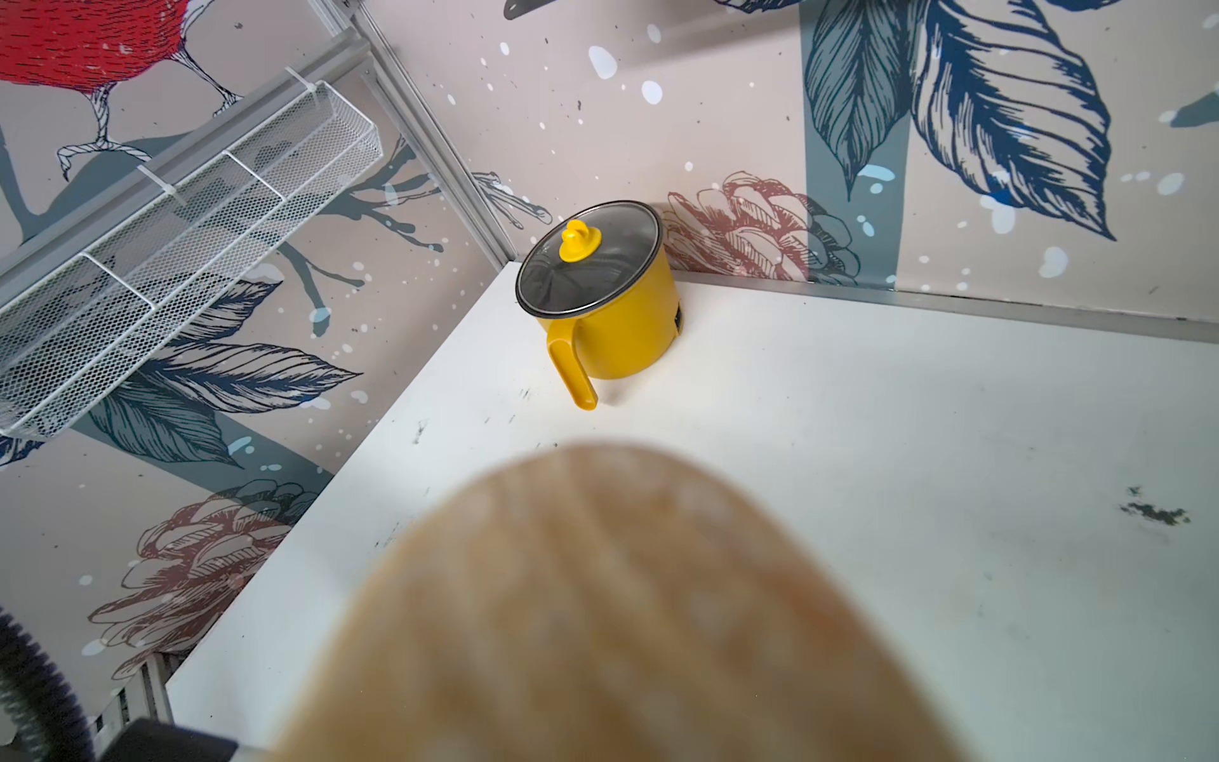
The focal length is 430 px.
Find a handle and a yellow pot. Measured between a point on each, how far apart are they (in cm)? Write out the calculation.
Handle: at (560, 347), depth ≈ 41.8 cm
Yellow pot: at (594, 279), depth ≈ 42.8 cm
Gap across the image ≈ 7.2 cm
Depth gap = 42.8 - 41.8 = 1.0 cm
Distance = sqrt(gap across the image^2 + depth gap^2) = sqrt(7.2^2 + 1.0^2) = 7.3 cm
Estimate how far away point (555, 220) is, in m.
0.691
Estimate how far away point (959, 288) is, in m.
0.421
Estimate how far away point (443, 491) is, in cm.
52.2
